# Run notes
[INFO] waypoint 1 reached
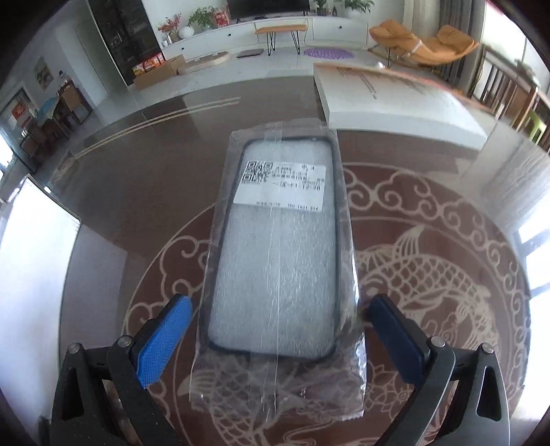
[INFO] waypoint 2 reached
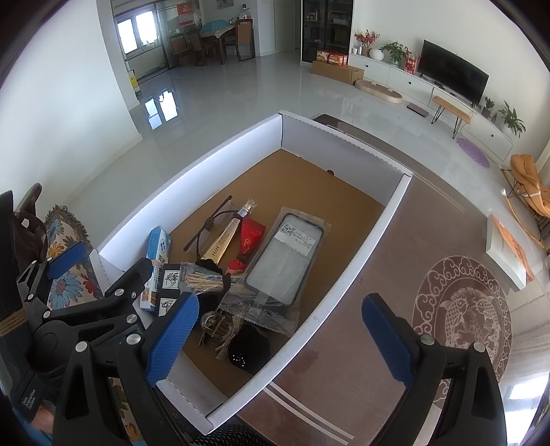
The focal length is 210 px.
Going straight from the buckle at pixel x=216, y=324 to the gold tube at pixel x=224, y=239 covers 15.7 cm.
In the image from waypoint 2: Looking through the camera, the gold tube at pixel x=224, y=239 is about 36.4 cm away.
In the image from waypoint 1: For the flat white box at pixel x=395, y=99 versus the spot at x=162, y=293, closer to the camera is the spot at x=162, y=293.
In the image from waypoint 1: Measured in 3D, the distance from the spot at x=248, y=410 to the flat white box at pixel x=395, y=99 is 28.0 cm.
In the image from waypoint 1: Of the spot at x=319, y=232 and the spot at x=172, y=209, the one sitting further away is the spot at x=172, y=209.
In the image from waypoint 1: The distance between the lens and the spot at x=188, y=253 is 13.7 cm.
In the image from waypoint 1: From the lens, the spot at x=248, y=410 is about 8.9 cm away.
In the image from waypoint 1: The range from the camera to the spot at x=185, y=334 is 11.3 cm.
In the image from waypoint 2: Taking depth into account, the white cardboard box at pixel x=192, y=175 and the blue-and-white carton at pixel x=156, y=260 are 16.6 cm apart.
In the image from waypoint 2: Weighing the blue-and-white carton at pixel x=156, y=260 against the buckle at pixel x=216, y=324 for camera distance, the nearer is the buckle.
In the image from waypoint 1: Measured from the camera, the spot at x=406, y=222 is 12.7 cm away.
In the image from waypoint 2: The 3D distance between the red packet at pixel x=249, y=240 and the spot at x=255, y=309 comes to 12.7 cm.
